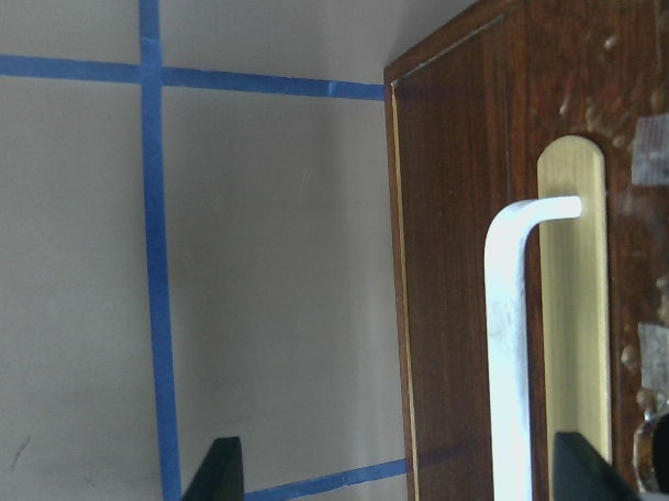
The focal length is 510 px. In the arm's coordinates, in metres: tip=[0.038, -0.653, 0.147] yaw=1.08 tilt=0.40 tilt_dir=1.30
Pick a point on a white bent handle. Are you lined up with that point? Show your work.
White bent handle: pixel (503, 255)
Where the gripper would land: (279, 355)
Error right in the picture: about 0.040 m
Error up in the picture: about 0.059 m
Picture right, in the arm's axes = (cos(yaw), sin(yaw)) = (cos(1.08), sin(1.08)) = (0.471, 0.882)
Picture up, in the arm's axes = (-sin(yaw), cos(yaw)) = (-0.882, 0.471)
Move = error right * picture right + error up * picture up = 0.040 * (0.471, 0.882) + 0.059 * (-0.882, 0.471) = (-0.033, 0.063) m
New position = tip + move = (0.038, -0.653) + (-0.033, 0.063) = (0.005, -0.590) m
Distance to move = sqrt((-0.033)^2 + 0.063^2) = 0.071 m
Lined up (within 0.02 m)? 0.071 >= 0.02, so no
